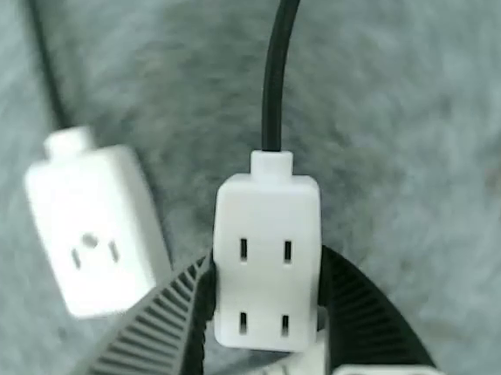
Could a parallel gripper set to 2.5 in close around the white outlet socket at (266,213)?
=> Yes
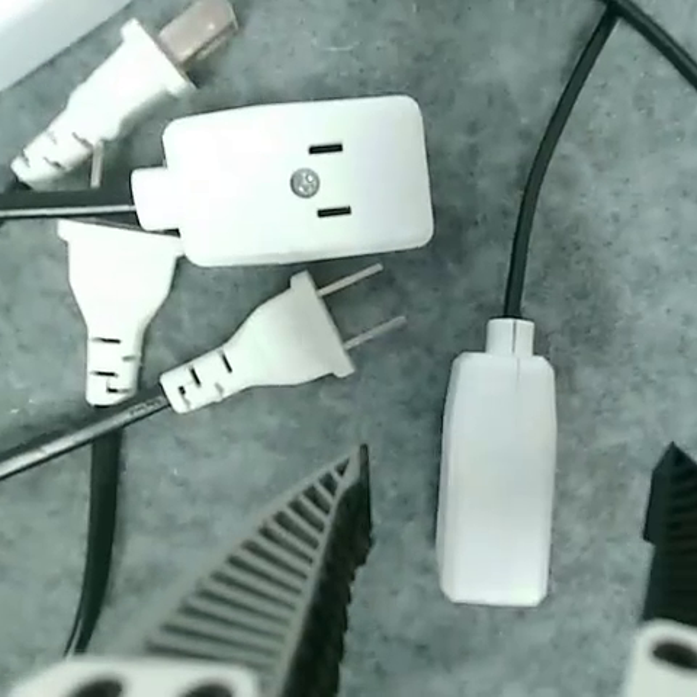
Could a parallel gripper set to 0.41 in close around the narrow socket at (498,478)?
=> No
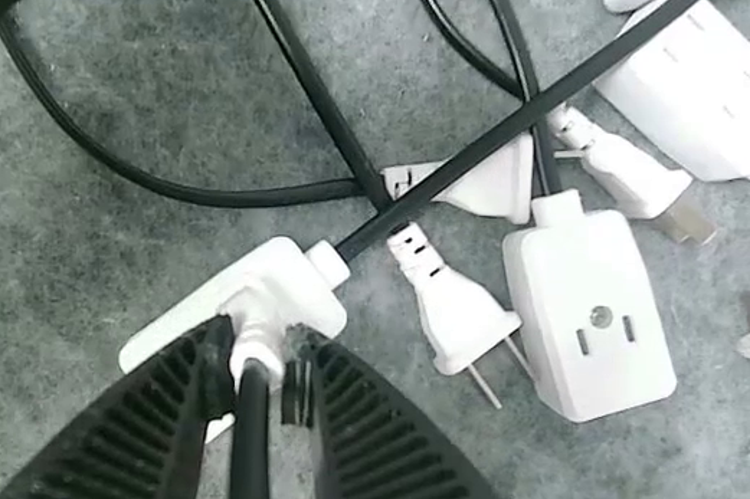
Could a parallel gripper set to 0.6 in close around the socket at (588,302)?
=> No
